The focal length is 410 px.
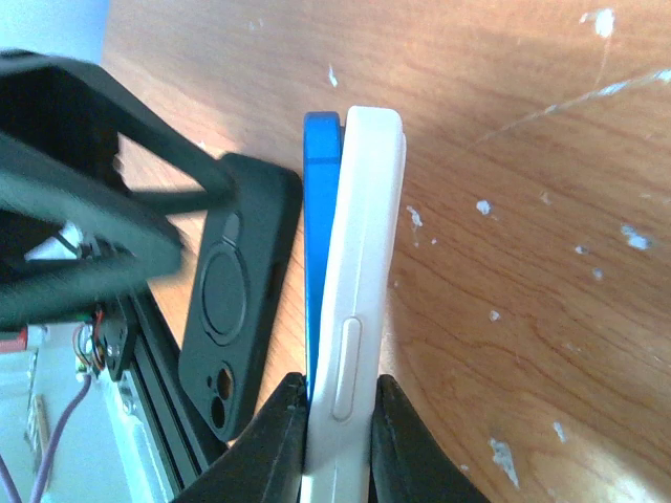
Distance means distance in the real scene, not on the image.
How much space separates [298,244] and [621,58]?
0.138m

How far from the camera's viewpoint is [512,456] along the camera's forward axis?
0.387 feet

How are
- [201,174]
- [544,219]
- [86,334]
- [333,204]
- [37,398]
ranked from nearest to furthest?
[333,204]
[544,219]
[201,174]
[86,334]
[37,398]

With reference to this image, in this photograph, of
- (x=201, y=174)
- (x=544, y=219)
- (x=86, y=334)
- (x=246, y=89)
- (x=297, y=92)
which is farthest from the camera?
(x=86, y=334)

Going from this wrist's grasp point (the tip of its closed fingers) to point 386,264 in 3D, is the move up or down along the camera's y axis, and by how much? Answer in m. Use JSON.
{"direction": "up", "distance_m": 0.030}

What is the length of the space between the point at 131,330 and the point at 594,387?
34.1cm

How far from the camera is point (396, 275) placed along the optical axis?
0.152m

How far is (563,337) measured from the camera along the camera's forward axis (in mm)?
109

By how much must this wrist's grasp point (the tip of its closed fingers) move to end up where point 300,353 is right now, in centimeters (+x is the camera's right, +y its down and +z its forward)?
(-1.8, 1.6, 9.6)

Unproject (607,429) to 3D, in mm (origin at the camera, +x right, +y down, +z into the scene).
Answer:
(68, 45, 101)

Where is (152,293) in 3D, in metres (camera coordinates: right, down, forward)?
(-0.160, 0.039, 0.359)

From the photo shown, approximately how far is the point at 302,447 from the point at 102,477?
1.509 feet

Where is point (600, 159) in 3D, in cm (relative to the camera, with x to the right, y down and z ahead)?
(6.8, -2.3, 10.5)

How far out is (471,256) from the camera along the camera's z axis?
13.0cm

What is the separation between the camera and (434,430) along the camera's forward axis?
13.7 cm

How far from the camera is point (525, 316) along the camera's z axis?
0.384ft

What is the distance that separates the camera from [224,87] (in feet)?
0.847

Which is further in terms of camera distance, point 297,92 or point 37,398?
point 37,398

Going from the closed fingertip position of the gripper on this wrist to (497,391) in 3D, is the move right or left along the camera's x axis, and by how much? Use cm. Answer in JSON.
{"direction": "right", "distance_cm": 4.7}

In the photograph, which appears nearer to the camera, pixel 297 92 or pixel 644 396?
pixel 644 396

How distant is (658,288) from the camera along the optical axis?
0.095 metres

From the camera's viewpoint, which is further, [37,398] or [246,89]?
[37,398]

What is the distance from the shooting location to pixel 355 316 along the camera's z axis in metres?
0.074

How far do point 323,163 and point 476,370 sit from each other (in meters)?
0.082

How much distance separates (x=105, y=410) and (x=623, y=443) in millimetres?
443

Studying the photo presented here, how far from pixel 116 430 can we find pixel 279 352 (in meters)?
0.275

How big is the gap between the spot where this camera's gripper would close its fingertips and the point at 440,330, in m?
0.054
